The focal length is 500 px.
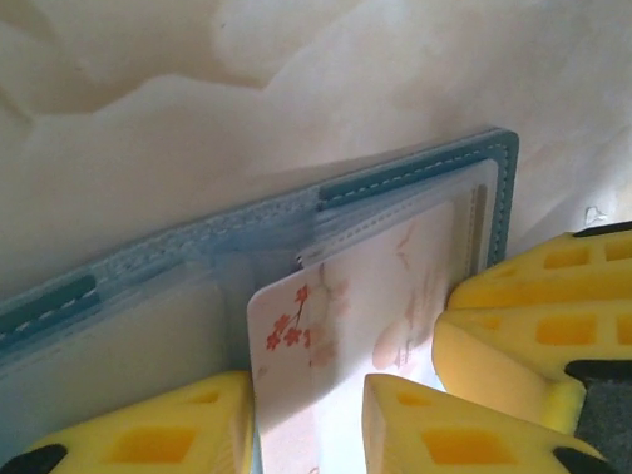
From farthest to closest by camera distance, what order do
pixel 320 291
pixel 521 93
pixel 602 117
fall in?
1. pixel 602 117
2. pixel 521 93
3. pixel 320 291

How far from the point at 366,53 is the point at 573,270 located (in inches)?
2.62

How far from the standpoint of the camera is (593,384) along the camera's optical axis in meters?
0.076

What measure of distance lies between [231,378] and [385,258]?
40 mm

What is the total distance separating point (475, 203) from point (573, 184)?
0.052m

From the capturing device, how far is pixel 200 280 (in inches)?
3.35

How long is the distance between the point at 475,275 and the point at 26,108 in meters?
0.104

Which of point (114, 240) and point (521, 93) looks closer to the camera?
point (114, 240)

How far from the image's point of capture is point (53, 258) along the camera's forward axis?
0.234 feet

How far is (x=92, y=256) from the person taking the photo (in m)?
0.075

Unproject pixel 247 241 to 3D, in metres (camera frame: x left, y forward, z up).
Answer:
(0.012, 0.087, -0.001)

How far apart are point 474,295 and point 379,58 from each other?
0.061 m

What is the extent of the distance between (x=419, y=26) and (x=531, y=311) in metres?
0.060

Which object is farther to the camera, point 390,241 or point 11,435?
point 390,241

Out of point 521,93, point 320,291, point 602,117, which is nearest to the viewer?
point 320,291

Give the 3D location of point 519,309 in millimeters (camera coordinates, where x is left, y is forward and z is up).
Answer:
(-42, 102, -15)

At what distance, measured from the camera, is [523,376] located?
0.086 metres

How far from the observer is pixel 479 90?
4.30 inches

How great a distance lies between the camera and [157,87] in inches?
2.74

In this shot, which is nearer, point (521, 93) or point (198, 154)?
point (198, 154)

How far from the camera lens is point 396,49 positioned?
0.300 feet

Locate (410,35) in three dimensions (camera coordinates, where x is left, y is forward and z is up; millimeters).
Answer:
(-18, 92, 38)

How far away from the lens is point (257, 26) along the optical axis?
7.4 cm
